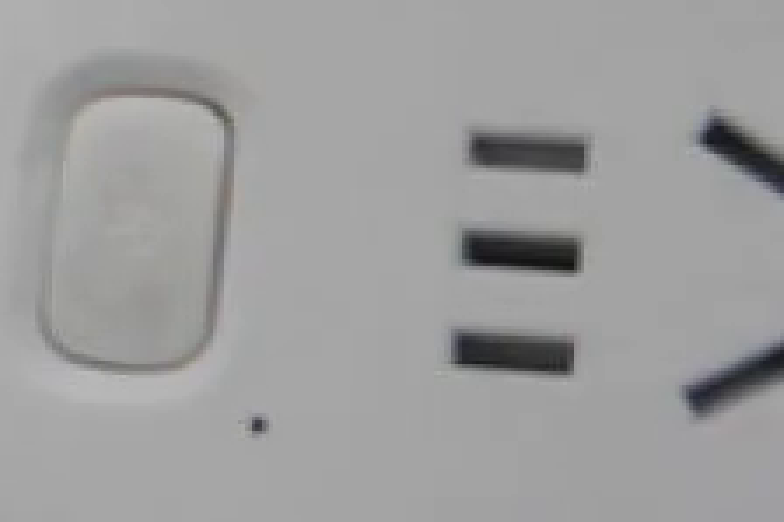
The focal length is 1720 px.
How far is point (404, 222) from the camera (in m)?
0.107
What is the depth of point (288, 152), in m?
0.109
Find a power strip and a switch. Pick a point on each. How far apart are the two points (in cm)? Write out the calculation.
Power strip: at (446, 373), depth ~ 10.4 cm
Switch: at (134, 271), depth ~ 10.8 cm
Offset in the image plane ~ 2.0 cm
Depth offset = 10.8 - 10.4 = 0.4 cm
Distance = sqrt(offset in the image plane**2 + depth offset**2) = sqrt(2.0**2 + 0.4**2) = 2.0 cm
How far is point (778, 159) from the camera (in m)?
0.106
